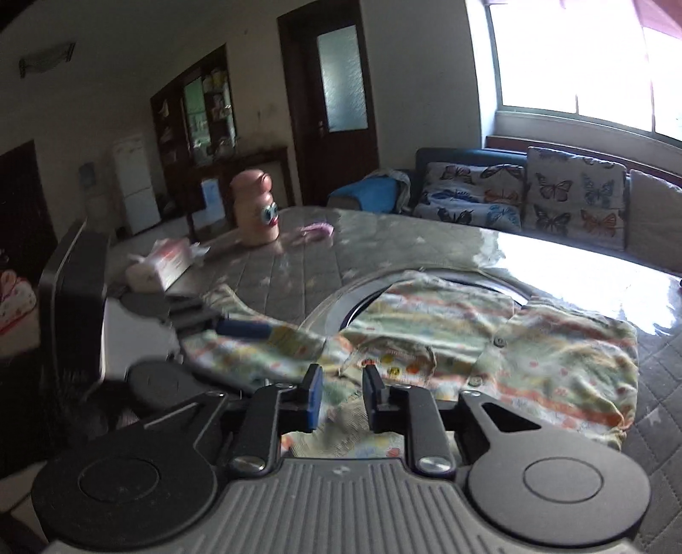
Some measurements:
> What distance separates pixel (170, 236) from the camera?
approximately 3310 millimetres
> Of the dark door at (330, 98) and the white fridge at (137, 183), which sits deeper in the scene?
the white fridge
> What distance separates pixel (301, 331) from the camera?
approximately 335 millimetres
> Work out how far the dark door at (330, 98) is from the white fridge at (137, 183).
approximately 2772 millimetres
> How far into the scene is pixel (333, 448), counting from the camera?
approximately 215 millimetres
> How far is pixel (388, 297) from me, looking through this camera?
approximately 400 millimetres
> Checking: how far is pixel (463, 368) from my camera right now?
approximately 278 millimetres
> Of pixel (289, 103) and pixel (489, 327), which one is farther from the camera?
pixel (289, 103)
